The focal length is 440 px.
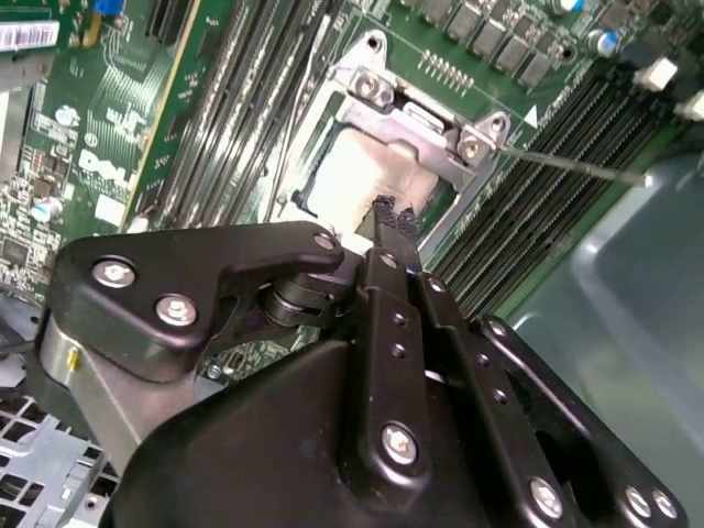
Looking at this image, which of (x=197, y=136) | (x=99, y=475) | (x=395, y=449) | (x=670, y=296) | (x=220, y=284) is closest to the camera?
(x=395, y=449)

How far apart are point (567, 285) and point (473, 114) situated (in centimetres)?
8.5

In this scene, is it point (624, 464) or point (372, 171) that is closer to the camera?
point (624, 464)

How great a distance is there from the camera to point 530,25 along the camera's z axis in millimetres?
150

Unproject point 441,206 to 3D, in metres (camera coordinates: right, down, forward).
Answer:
(0.038, -0.023, 0.183)

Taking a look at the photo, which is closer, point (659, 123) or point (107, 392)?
point (107, 392)

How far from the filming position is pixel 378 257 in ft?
0.395

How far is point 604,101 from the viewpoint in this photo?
0.160 meters

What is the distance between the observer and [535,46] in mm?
154

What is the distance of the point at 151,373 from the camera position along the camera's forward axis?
68 millimetres

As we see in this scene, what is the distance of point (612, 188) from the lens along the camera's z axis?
17.9cm

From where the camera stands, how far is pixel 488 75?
6.28 inches

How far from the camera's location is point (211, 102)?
0.165 m

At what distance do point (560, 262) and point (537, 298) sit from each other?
0.064 feet

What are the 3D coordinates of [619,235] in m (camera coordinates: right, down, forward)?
(0.112, -0.011, 0.180)

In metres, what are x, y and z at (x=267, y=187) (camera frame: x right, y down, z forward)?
(-0.034, -0.031, 0.183)

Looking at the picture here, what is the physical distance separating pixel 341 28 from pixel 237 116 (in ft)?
0.165

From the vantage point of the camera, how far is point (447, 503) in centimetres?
6.6

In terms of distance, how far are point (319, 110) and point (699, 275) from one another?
0.467 ft

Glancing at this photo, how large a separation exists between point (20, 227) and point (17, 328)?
6.7 cm

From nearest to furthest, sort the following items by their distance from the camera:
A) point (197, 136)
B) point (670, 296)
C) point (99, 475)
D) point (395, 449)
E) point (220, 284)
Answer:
point (395, 449)
point (220, 284)
point (670, 296)
point (197, 136)
point (99, 475)

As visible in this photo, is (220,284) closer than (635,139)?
Yes
